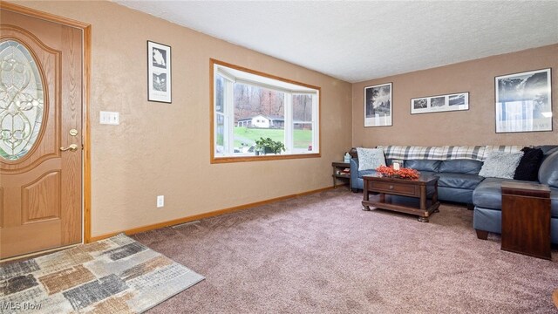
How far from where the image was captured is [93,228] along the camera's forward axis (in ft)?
8.12

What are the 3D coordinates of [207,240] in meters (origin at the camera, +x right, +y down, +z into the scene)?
(-0.72, 0.84, 2.52)

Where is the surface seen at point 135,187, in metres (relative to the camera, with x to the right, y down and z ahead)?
(-1.57, 0.34, 2.72)

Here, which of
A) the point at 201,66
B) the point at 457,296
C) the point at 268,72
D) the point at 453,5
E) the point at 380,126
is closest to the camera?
the point at 457,296

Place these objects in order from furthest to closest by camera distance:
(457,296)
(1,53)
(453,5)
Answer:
(453,5), (1,53), (457,296)

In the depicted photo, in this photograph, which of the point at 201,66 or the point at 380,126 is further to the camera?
the point at 380,126

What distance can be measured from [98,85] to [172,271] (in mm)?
1963

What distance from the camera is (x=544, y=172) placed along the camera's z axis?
2.67 m

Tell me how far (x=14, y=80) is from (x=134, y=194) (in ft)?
4.56

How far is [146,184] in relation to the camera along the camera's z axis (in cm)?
281

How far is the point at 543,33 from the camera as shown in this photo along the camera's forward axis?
329 centimetres

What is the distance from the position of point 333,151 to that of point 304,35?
269cm

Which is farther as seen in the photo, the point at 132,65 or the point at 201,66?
the point at 201,66

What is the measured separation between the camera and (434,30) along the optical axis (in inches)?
126

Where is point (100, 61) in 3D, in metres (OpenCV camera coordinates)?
(-1.79, -0.96, 2.49)

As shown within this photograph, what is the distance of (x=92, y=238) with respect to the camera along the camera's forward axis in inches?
97.0

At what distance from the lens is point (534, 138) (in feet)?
12.6

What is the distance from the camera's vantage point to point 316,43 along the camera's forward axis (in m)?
3.57

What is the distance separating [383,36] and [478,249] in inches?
107

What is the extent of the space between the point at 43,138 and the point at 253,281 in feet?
7.45

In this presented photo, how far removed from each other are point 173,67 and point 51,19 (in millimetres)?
1087

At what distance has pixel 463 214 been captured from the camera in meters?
3.41

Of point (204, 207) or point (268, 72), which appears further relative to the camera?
point (268, 72)
